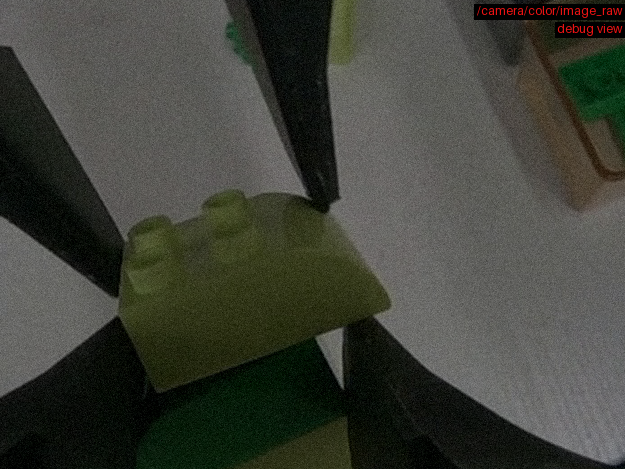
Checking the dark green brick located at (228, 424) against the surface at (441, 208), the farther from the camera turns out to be the surface at (441, 208).
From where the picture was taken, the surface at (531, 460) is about seventy-three millimetres away.
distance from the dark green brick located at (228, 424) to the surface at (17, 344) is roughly two hundred seventy-two millimetres
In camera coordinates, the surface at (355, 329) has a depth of one hundred thirty millimetres.
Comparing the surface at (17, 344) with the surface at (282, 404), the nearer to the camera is the surface at (282, 404).
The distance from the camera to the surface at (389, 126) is three hundred sixty-six millimetres.
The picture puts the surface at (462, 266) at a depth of three hundred forty-four millimetres.
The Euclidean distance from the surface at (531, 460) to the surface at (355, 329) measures sixty millimetres.
